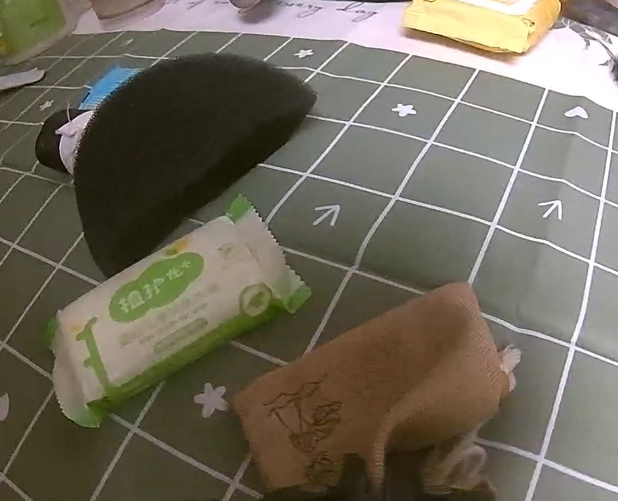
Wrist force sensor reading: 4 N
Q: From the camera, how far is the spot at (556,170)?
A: 247 mm.
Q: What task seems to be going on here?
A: The gripper seems to be picking up or putting down a drawstring pouch on the table.
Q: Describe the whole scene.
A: A table is covered with a green cloth that has a white grid and small printed shapes such as stars and arrows. On it are a brown fabric pouch, a green and white packet with Chinese writing, and a dark half-round object with blue and white items behind it. A yellow packet and a few partly visible items sit along the far edge.
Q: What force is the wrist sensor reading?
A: 4 N
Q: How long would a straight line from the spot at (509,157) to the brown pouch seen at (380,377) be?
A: 161 mm.
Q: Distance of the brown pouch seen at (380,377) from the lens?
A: 153 mm.
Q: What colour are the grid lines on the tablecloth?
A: The grid lines are white.
